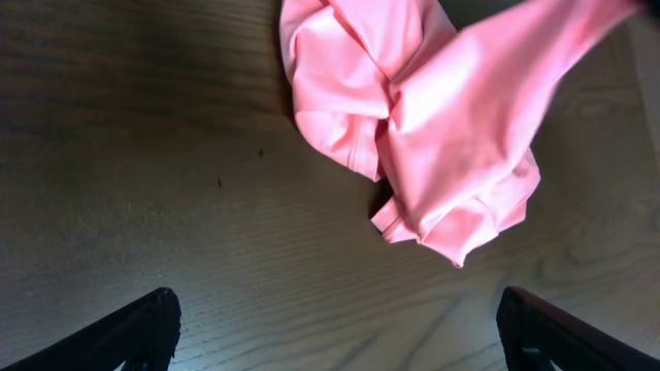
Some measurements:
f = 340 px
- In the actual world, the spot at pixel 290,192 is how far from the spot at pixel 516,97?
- ~18.2cm
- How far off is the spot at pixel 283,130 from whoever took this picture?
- 26.4cm or so.
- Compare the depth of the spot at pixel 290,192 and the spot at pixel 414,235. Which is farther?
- That's the spot at pixel 414,235.
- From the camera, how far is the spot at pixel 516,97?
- Maybe 24.5cm.
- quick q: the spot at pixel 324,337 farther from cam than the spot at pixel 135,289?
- Yes
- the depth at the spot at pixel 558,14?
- About 23.1cm from the camera.
